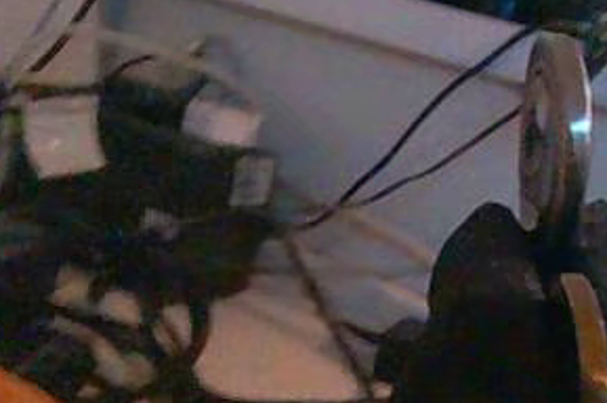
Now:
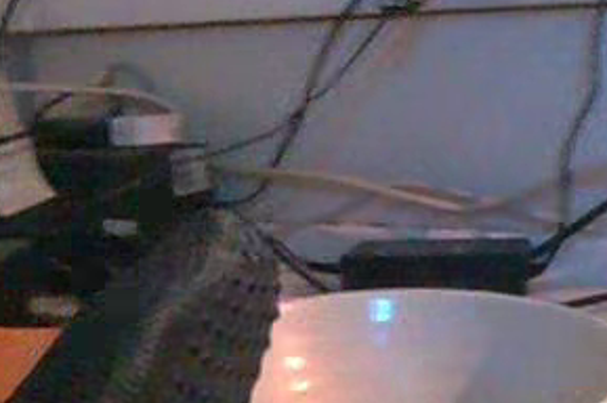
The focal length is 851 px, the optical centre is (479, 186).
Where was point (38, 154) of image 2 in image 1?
[100, 116]
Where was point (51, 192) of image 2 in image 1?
[100, 161]
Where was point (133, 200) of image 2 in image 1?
[181, 191]
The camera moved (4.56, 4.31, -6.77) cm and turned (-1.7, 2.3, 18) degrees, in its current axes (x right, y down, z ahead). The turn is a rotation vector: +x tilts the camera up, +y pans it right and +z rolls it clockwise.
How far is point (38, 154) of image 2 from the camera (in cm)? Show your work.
Match in image 1: (100, 116)
Lens distortion: small
Corrected for the turn = (100, 116) rotated by (1.7, -2.3, -18) degrees = (51, 218)
Parallax in y = 218 - 154 = 64 px
Pixels from centre = 218 - 186 = 32 px
Depth = (focal length × move down - pixels from centre × move ahead) / parallax = (851 × 4.31 - 32 × (-6.77)) / 64 = (3667.81 - (-216.64)) / 64 = 3884.45 / 64 = 60.7 cm
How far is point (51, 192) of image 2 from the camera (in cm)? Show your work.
Match in image 1: (100, 161)
Lens distortion: small
Corrected for the turn = (100, 161) rotated by (1.7, -2.3, -18) degrees = (66, 261)
Parallax in y = 261 - 192 = 69 px
Pixels from centre = 261 - 186 = 75 px
Depth = (focal length × move down - pixels from centre × move ahead) / parallax = (851 × 4.31 - 75 × (-6.77)) / 69 = (3667.81 - (-507.75)) / 69 = 4175.56 / 69 = 60.5 cm
